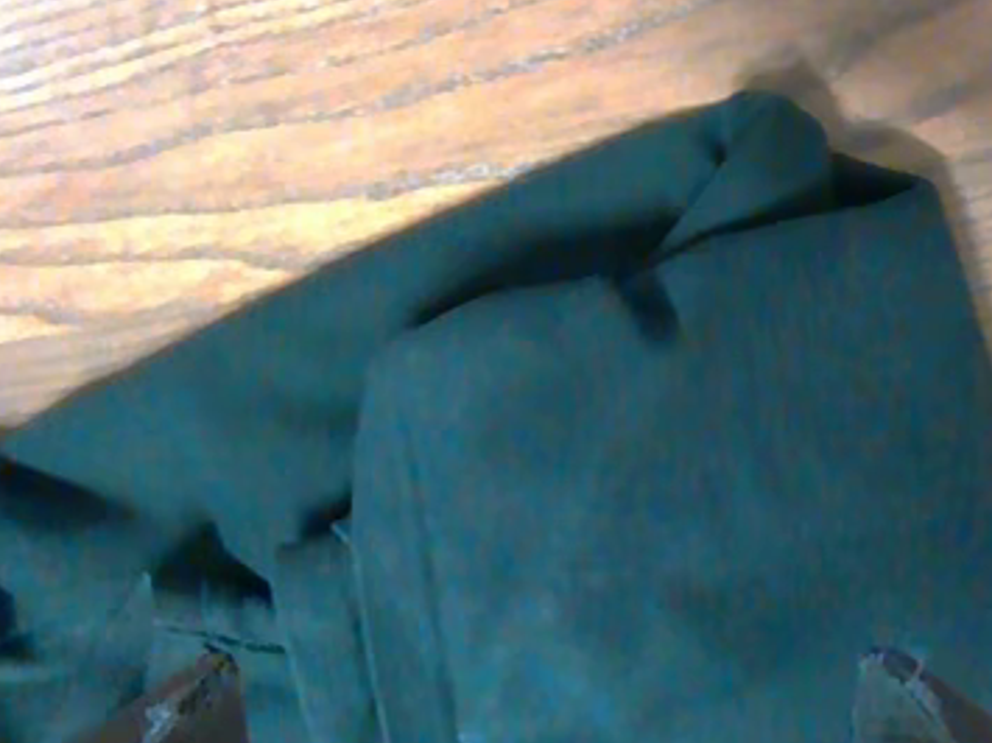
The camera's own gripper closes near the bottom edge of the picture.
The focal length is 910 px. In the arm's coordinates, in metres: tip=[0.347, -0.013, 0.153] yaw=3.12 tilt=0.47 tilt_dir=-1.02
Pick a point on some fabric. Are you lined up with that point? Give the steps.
Fabric: at (666, 537)
Spot straight below the gripper: (699, 505)
Error right in the image ≈ -0.008 m
Error up in the image ≈ -0.008 m
Image right, in the arm's axes = (cos(yaw), sin(yaw)) = (cos(3.12), sin(3.12)) = (-1.000, 0.022)
Image up, in the arm's axes = (-sin(yaw), cos(yaw)) = (-0.022, -1.000)
Move = error right · image right + error up · image up = -0.008 · (-1.000, 0.022) + (-0.008) · (-0.022, -1.000) = (0.008, 0.008) m
Target = tip + move = (0.347, -0.013) + (0.008, 0.008) = (0.355, -0.005) m
Distance to move = √(0.008² + 0.008²) = 0.011 m
Lined up (within 0.02 m)? 0.011 < 0.02, so yes
